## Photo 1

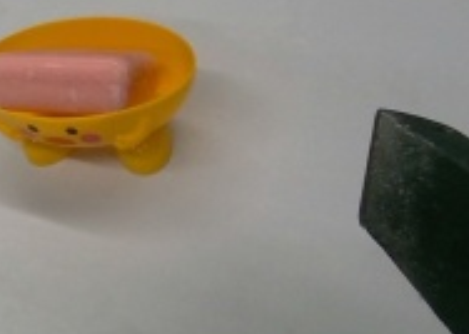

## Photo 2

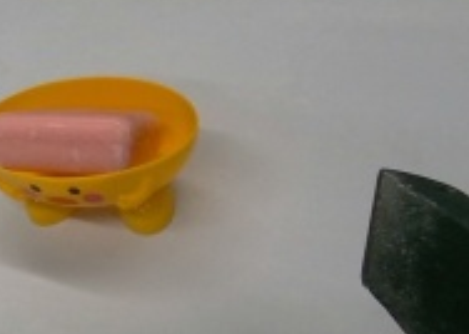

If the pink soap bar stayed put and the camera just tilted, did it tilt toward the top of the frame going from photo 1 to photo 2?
Yes.
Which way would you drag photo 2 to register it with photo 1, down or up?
Up.
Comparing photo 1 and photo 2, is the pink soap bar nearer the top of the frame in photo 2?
No.
